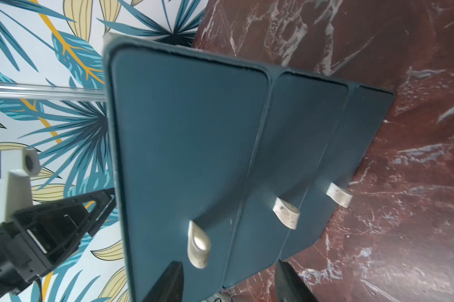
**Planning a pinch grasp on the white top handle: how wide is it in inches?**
0.6 inches

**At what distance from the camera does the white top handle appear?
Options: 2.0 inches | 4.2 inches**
4.2 inches

